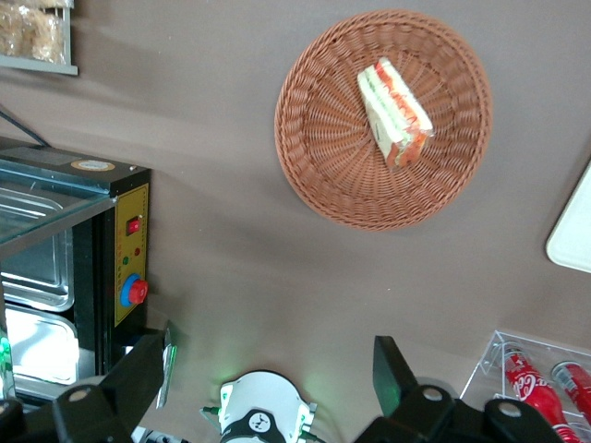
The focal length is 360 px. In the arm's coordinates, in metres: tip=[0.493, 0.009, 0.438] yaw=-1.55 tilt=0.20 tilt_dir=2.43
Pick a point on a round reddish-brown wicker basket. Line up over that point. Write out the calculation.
Round reddish-brown wicker basket: pixel (323, 156)
Spot straight below the gripper: (324, 177)
Gap right in the image ≈ -0.001 m
Gap up in the image ≈ 0.032 m
Image right, in the arm's axes = (cos(yaw), sin(yaw)) = (cos(-1.55), sin(-1.55)) = (0.021, -1.000)
Image up, in the arm's axes = (-sin(yaw), cos(yaw)) = (1.000, 0.021)
Move = gap right × image right + gap up × image up = -0.001 × (0.021, -1.000) + 0.032 × (1.000, 0.021) = (0.032, 0.002) m
Goal = tip + move = (0.493, 0.009) + (0.032, 0.002) = (0.525, 0.011) m
Length of the move = √(0.032² + 0.002²) = 0.032 m
Lined up already (within 0.02 m)? 0.032 ≥ 0.02, so no
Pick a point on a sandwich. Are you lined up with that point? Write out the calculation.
Sandwich: pixel (393, 113)
Spot straight below the gripper: (324, 177)
Gap right in the image ≈ 0.089 m
Gap up in the image ≈ 0.096 m
Image right, in the arm's axes = (cos(yaw), sin(yaw)) = (cos(-1.55), sin(-1.55)) = (0.021, -1.000)
Image up, in the arm's axes = (-sin(yaw), cos(yaw)) = (1.000, 0.021)
Move = gap right × image right + gap up × image up = 0.089 × (0.021, -1.000) + 0.096 × (1.000, 0.021) = (0.098, -0.087) m
Goal = tip + move = (0.493, 0.009) + (0.098, -0.087) = (0.591, -0.078) m
Length of the move = √(0.098² + (-0.087)²) = 0.131 m
Lined up (within 0.02 m)? 0.131 ≥ 0.02, so no
